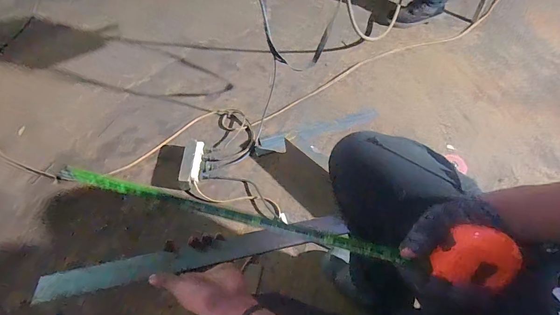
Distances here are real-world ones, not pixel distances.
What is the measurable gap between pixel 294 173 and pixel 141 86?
88.5 cm

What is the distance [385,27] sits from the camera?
1569 mm

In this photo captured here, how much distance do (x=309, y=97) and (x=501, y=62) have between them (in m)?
0.912

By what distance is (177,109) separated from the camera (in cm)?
133.0

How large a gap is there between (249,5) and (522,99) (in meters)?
1.457

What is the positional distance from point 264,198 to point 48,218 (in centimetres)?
73.6

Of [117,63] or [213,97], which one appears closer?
[213,97]

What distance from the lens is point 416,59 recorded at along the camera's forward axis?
57.07 inches

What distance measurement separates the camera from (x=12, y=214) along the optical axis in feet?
3.474

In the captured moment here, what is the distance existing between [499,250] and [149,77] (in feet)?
5.083

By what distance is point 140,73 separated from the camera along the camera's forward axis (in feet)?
4.974

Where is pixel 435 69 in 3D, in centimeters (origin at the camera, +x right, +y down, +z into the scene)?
(70.2, -40.0, 139.7)

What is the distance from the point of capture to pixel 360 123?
1.232m

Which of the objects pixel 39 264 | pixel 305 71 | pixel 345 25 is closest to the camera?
pixel 39 264

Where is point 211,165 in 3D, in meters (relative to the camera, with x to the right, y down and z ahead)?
(-0.249, 0.028, 1.124)

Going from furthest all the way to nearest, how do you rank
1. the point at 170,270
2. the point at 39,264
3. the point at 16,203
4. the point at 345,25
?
the point at 345,25, the point at 16,203, the point at 39,264, the point at 170,270

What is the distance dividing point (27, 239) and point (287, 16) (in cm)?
146.8

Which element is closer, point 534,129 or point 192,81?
point 534,129

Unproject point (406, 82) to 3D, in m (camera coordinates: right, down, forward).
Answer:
(0.550, -0.326, 1.346)

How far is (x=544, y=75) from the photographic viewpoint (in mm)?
1339

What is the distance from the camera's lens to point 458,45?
4.956 feet

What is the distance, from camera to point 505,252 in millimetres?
344

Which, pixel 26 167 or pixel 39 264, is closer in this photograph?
pixel 39 264
